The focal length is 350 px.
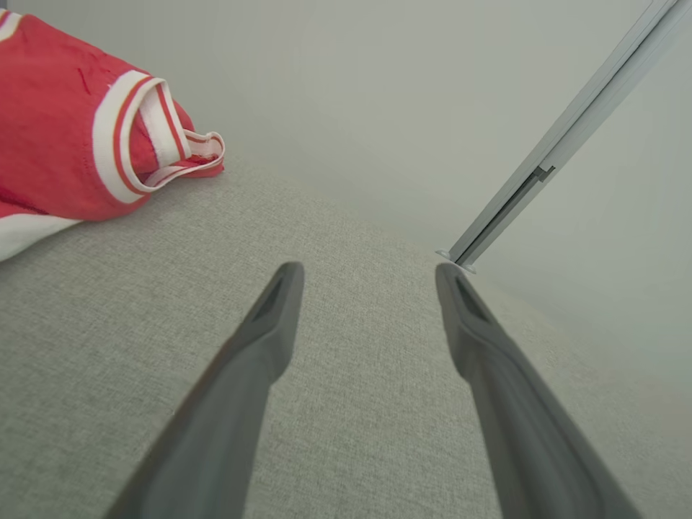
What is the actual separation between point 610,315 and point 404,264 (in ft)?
2.262

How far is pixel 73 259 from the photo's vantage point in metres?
0.218

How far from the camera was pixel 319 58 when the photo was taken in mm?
624

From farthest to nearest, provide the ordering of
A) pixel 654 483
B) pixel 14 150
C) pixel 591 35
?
pixel 591 35 > pixel 654 483 > pixel 14 150

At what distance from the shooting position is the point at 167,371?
193 mm

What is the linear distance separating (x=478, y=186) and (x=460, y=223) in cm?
8.9

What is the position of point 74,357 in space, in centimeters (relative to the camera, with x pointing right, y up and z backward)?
(-13.0, -4.7, -18.1)

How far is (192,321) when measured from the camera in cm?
22.0

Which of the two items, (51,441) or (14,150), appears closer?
(51,441)

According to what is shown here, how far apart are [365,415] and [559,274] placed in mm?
704

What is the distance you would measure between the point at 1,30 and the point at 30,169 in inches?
3.80

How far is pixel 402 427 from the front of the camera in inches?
8.92

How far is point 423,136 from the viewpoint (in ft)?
2.152

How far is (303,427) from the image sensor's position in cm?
20.0

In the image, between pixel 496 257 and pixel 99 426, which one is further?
pixel 496 257

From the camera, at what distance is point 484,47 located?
1.847ft

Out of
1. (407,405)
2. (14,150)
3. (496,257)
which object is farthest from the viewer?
(496,257)

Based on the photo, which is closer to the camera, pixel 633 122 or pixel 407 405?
pixel 407 405

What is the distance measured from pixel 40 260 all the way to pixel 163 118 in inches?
4.47

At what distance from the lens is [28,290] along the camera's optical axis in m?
0.195

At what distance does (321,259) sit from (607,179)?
24.63 inches

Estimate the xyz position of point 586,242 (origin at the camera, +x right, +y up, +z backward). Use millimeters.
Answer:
(507, 35, -699)

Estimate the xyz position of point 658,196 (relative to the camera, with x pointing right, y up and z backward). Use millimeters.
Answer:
(608, 122, -620)
